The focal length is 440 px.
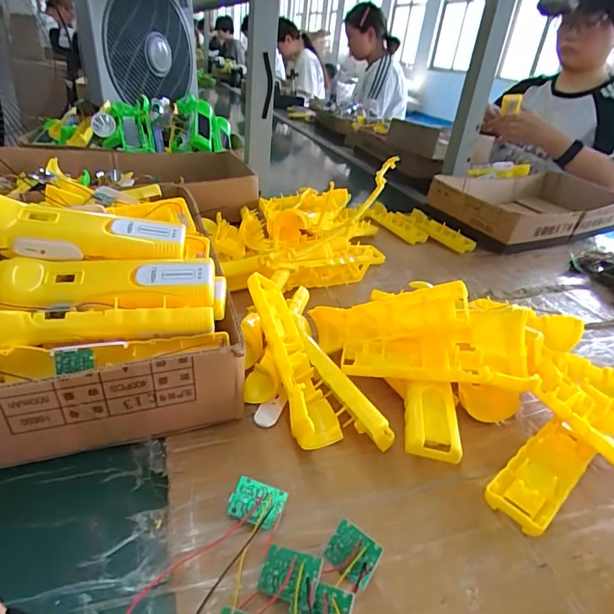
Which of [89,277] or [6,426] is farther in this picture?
[89,277]

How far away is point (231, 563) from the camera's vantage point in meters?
0.275

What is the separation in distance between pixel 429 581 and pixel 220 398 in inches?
7.52

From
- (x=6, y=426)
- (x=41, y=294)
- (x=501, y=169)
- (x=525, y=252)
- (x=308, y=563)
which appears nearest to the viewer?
(x=308, y=563)

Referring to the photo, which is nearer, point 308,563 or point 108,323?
point 308,563

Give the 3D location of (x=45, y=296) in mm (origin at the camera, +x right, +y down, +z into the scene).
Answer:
(-196, -8, 332)

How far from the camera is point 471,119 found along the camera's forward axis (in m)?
0.888

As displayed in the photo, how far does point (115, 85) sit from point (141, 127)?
10.17 inches

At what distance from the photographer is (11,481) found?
312mm

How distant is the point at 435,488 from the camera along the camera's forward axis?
333 mm

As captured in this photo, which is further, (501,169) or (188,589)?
(501,169)

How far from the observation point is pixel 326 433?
1.194 ft

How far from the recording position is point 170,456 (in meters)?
0.341

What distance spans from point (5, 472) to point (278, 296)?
24.6 cm

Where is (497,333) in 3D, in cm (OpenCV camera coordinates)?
(16.2, 2.3, 37.7)

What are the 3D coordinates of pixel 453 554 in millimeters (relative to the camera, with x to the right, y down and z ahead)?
(96, 162, 291)

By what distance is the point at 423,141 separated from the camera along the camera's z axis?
1.271 meters

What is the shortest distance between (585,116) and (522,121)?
177 millimetres

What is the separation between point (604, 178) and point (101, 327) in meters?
1.231

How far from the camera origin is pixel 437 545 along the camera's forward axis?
295 millimetres

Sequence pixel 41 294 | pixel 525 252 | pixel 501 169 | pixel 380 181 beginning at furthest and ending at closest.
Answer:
pixel 501 169 → pixel 525 252 → pixel 380 181 → pixel 41 294

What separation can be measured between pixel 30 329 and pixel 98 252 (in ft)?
0.254

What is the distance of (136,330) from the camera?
1.078ft
